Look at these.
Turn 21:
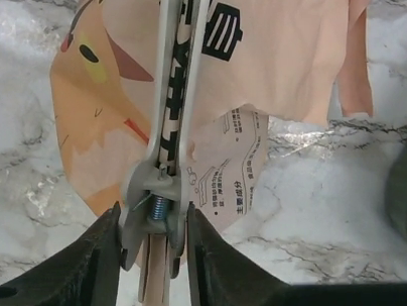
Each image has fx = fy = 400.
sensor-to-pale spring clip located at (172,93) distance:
12.7 centimeters.
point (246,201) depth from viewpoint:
22.0 centimeters.
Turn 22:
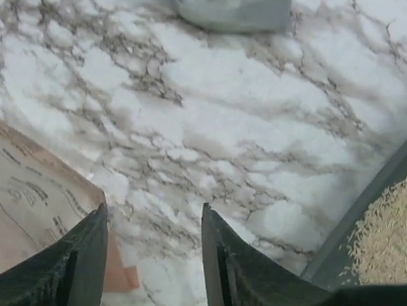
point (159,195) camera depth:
41.4 centimeters.
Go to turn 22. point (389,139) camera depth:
46.9 centimeters.
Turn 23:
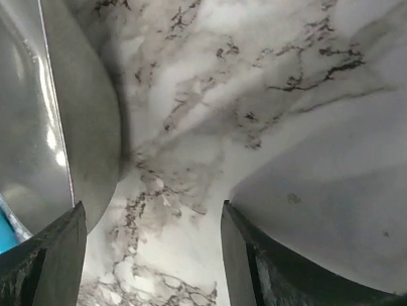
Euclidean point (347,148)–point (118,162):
10.2 centimeters.
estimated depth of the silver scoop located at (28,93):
18.0 centimeters.
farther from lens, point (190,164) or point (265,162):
Point (190,164).
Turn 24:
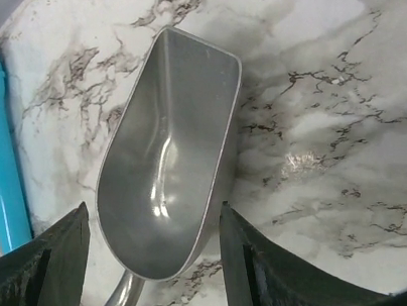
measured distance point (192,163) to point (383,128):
10.9 centimeters.
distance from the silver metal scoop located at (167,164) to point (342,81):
12.0 centimeters.
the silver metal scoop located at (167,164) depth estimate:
25.8 centimeters.
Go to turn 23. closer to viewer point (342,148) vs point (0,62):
Point (342,148).
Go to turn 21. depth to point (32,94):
28.3 centimeters.
